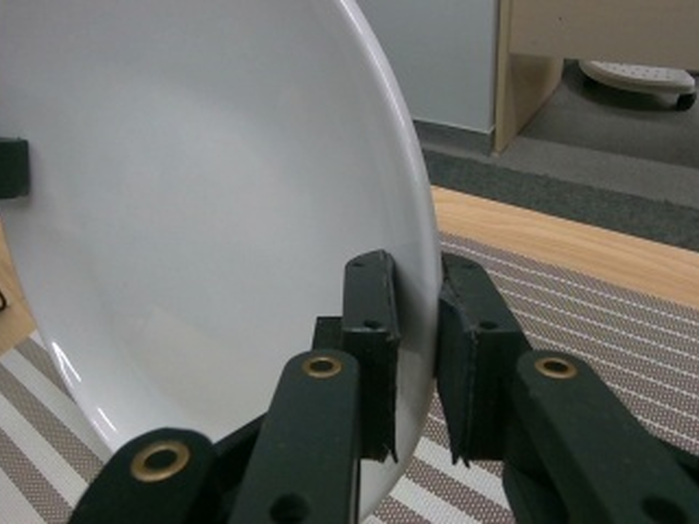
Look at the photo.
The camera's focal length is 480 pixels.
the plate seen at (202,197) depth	16.4cm.
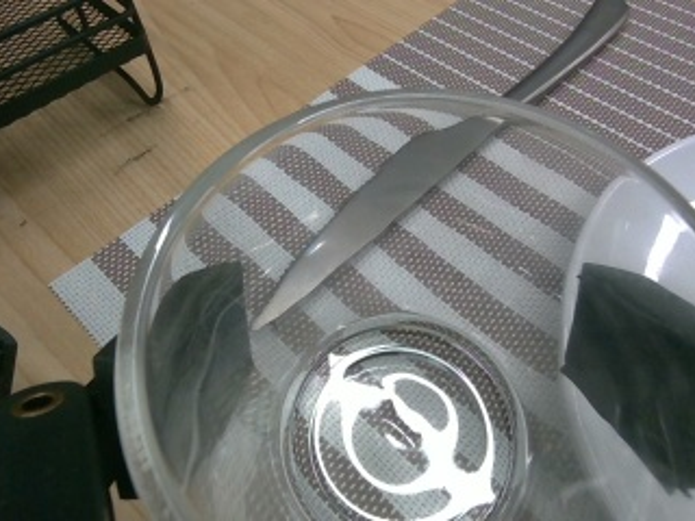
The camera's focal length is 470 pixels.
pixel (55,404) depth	6.4cm.
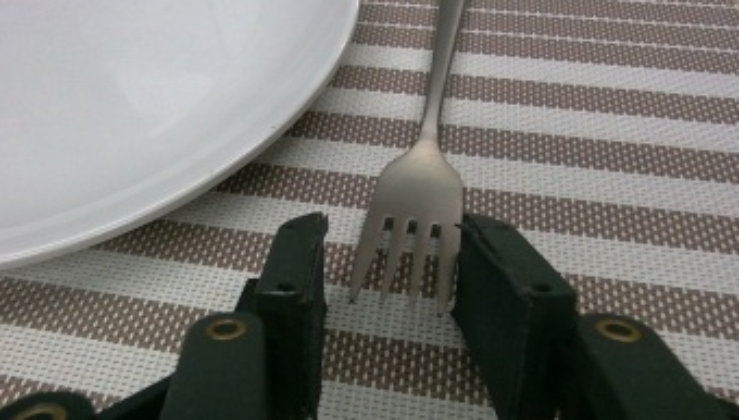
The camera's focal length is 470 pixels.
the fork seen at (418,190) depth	11.6cm.
